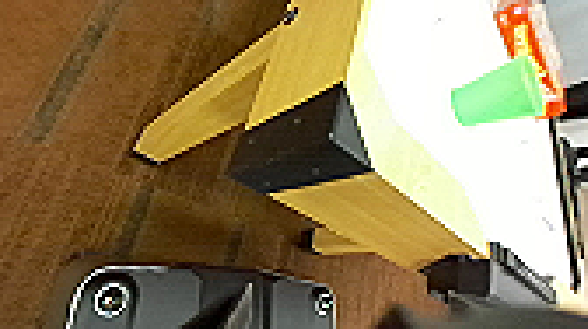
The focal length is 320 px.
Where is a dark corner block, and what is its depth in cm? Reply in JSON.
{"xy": [299, 145], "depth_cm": 24.9}
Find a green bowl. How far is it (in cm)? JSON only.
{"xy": [498, 92], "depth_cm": 37.3}
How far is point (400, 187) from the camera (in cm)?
27.3
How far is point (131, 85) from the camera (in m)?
0.924
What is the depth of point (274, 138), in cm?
28.4
